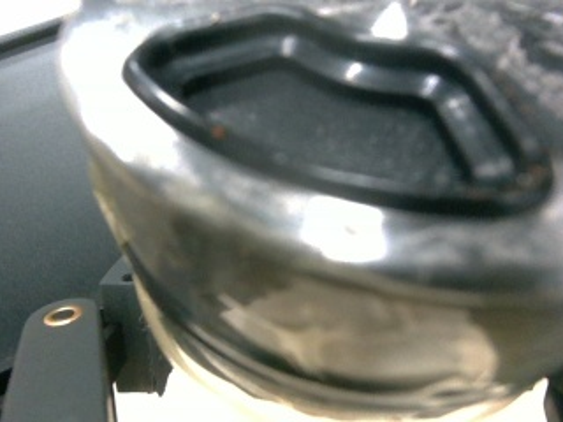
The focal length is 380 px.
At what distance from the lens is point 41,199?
0.569 ft

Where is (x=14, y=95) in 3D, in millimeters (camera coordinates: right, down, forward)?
(-151, -65, 212)

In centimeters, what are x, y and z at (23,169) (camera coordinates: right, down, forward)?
(-12.6, -2.0, 18.2)

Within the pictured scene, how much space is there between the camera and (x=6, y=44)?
234 mm

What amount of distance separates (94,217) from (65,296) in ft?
0.126

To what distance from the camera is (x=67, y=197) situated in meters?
0.176

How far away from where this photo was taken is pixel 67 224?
16.8cm

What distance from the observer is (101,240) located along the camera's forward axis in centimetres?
16.6

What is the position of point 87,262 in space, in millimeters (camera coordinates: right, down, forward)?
(-82, 22, 159)

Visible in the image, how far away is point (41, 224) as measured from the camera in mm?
166

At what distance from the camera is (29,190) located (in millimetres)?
176

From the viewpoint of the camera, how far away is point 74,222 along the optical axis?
16.9 cm

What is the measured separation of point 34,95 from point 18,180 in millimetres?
64

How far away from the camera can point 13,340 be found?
13.9cm
